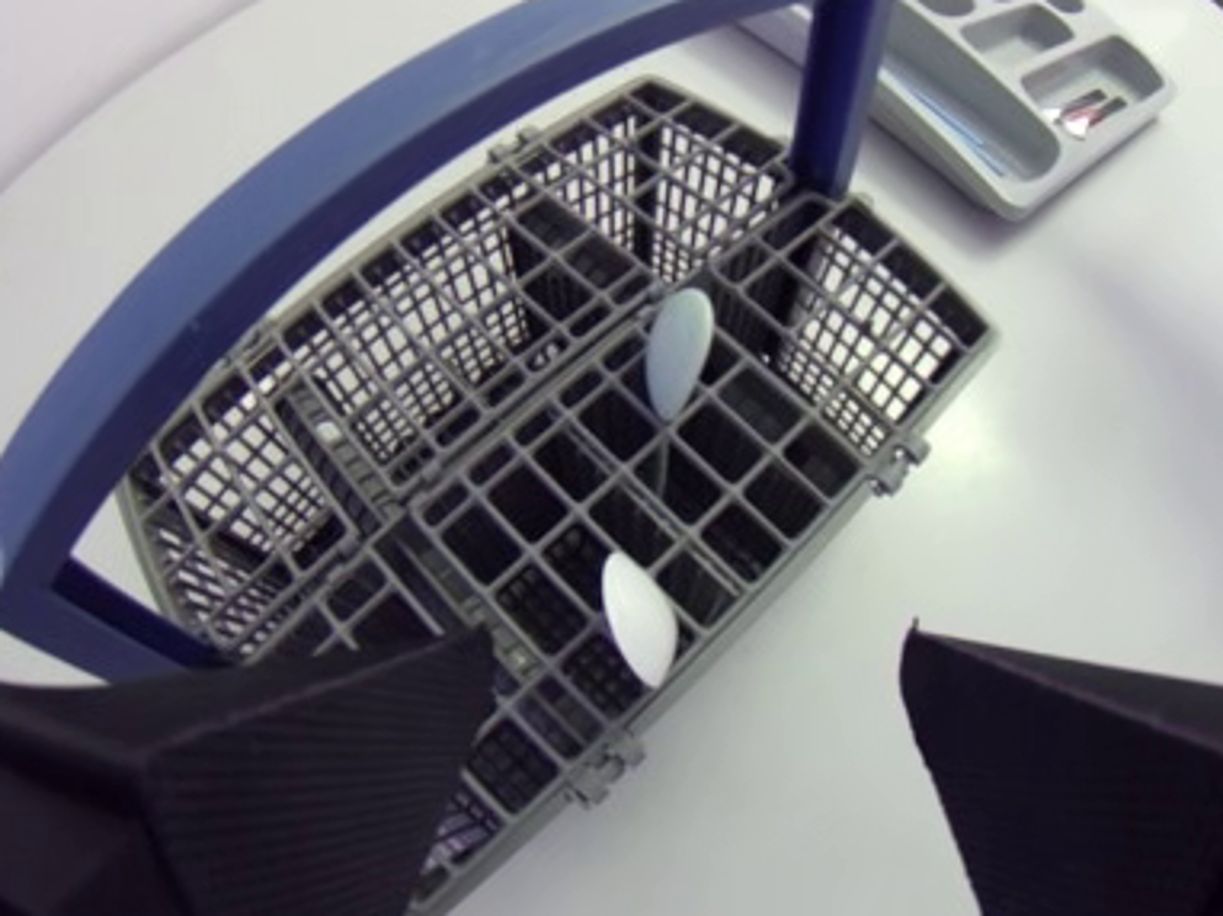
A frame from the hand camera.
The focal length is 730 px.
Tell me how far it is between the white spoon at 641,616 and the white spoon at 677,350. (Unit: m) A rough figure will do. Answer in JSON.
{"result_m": 0.06}
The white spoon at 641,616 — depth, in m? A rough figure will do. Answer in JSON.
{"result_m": 0.13}
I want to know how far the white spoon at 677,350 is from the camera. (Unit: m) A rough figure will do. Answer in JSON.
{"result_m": 0.16}
